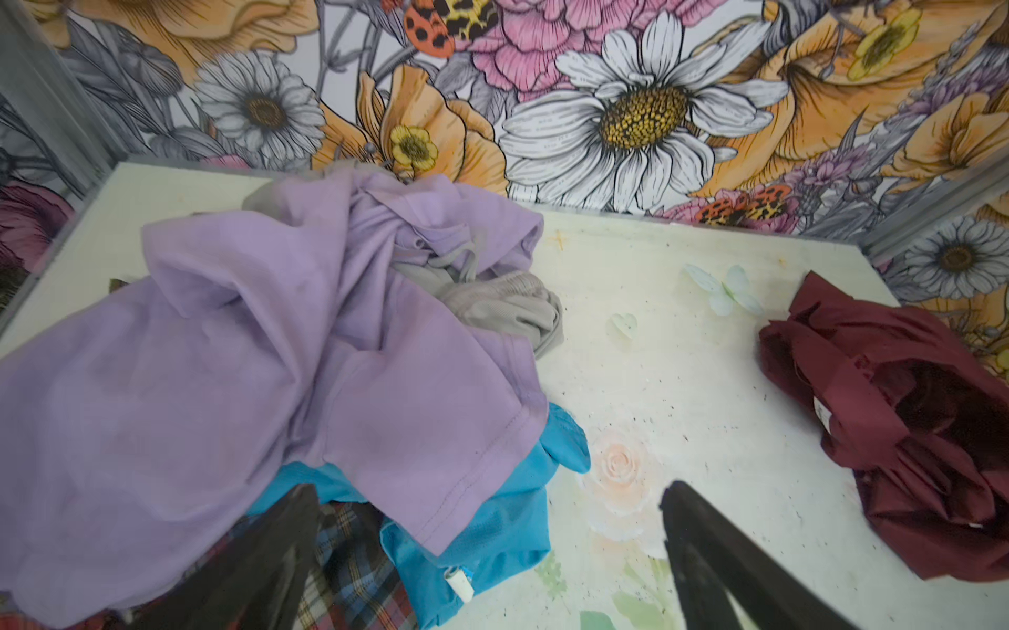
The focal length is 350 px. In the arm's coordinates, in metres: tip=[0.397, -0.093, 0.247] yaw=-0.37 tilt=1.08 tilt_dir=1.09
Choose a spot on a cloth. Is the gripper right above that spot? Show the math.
Cloth: at (870, 364)
Where the gripper would land: (443, 540)
Error right in the image ≈ 0.403 m
Error up in the image ≈ 0.135 m
Image right, in the arm's axes = (cos(yaw), sin(yaw)) = (cos(-0.37), sin(-0.37)) = (0.932, -0.362)
Image up, in the arm's axes = (-sin(yaw), cos(yaw)) = (0.362, 0.932)
Move = error right × image right + error up × image up = 0.403 × (0.932, -0.362) + 0.135 × (0.362, 0.932) = (0.424, -0.020) m
Goal = tip + move = (0.397, -0.093) + (0.424, -0.020) = (0.821, -0.113) m
Distance to move = √(0.424² + (-0.020)²) = 0.424 m
Lined up (within 0.02 m)? 0.424 ≥ 0.02, so no
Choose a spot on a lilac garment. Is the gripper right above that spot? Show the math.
Lilac garment: at (275, 353)
Where the gripper would land: (443, 540)
Error right in the image ≈ -0.107 m
Error up in the image ≈ 0.086 m
Image right, in the arm's axes = (cos(yaw), sin(yaw)) = (cos(-0.37), sin(-0.37)) = (0.932, -0.362)
Image up, in the arm's axes = (-sin(yaw), cos(yaw)) = (0.362, 0.932)
Move = error right × image right + error up × image up = -0.107 × (0.932, -0.362) + 0.086 × (0.362, 0.932) = (-0.069, 0.119) m
Goal = tip + move = (0.397, -0.093) + (-0.069, 0.119) = (0.328, 0.026) m
Distance to move = √((-0.069)² + 0.119²) = 0.138 m
Lined up (within 0.02 m)? 0.138 ≥ 0.02, so no
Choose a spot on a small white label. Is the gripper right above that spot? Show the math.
Small white label: at (825, 412)
Where the gripper would land: (443, 540)
Error right in the image ≈ 0.379 m
Error up in the image ≈ 0.103 m
Image right, in the arm's axes = (cos(yaw), sin(yaw)) = (cos(-0.37), sin(-0.37)) = (0.932, -0.362)
Image up, in the arm's axes = (-sin(yaw), cos(yaw)) = (0.362, 0.932)
Move = error right × image right + error up × image up = 0.379 × (0.932, -0.362) + 0.103 × (0.362, 0.932) = (0.391, -0.041) m
Goal = tip + move = (0.397, -0.093) + (0.391, -0.041) = (0.788, -0.134) m
Distance to move = √(0.391² + (-0.041)²) = 0.393 m
Lined up (within 0.02 m)? 0.393 ≥ 0.02, so no
